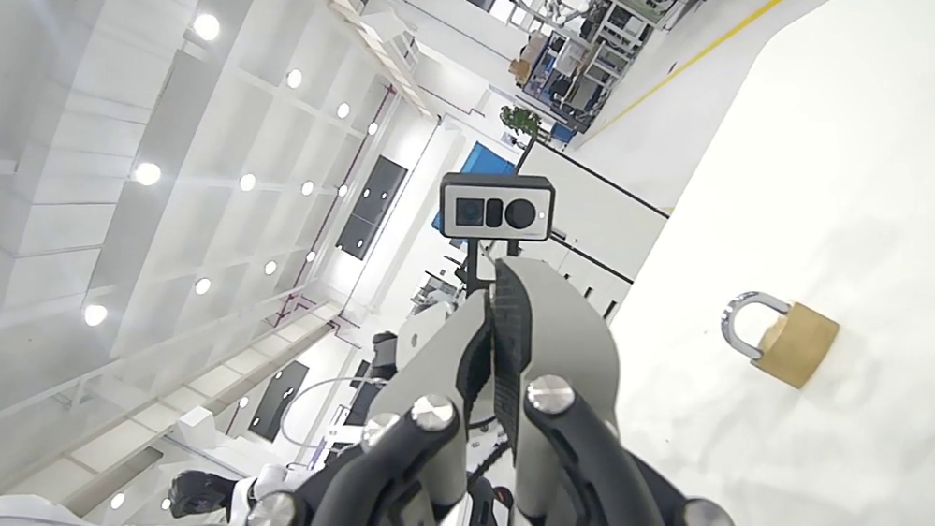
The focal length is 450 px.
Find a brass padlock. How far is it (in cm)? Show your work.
Position in the image: (796, 343)
Opposite edges: (757, 366), (790, 303)
Size in the image = sqrt((790 - 757)^2 + (366 - 303)^2) = 71 px
True size: about 4.1 cm
Depth = focal length * true size / size in the image = 450 * 4.1 / 71 = 26.0 cm
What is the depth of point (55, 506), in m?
0.43
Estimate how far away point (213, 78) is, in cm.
361.7
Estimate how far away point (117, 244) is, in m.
3.60
